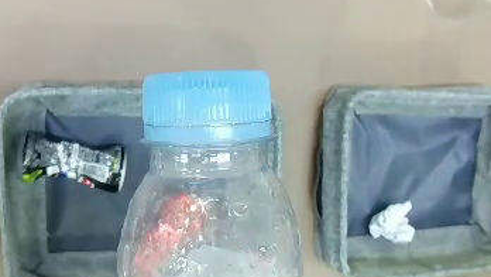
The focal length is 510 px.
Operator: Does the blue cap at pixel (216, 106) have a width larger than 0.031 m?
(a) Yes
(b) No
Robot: b
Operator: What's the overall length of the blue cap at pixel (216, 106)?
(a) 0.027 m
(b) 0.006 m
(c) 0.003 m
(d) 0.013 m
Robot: a
